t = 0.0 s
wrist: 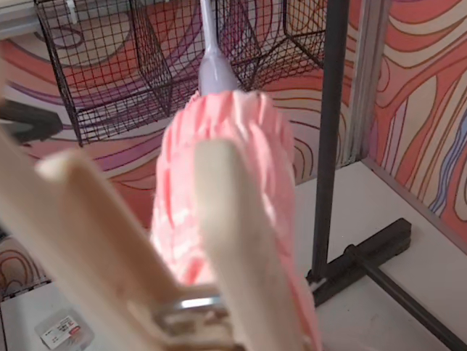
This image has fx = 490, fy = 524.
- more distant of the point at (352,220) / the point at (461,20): The point at (352,220).
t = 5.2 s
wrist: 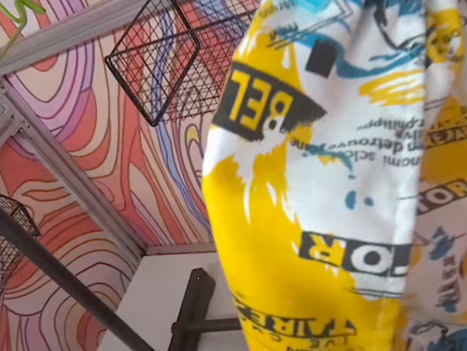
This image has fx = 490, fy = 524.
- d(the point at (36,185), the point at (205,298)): 379 mm.
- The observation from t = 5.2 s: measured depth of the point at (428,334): 203 mm.
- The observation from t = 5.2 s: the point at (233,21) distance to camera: 655 mm.
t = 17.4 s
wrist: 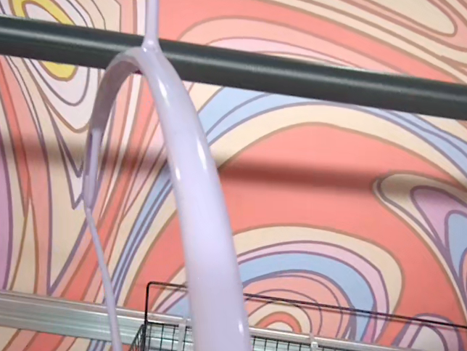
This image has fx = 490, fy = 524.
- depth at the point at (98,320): 523 mm.
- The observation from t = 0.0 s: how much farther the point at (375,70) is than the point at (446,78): 133 mm.
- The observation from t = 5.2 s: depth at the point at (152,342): 860 mm.
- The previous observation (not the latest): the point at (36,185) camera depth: 931 mm.
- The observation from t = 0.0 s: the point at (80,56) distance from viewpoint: 691 mm.
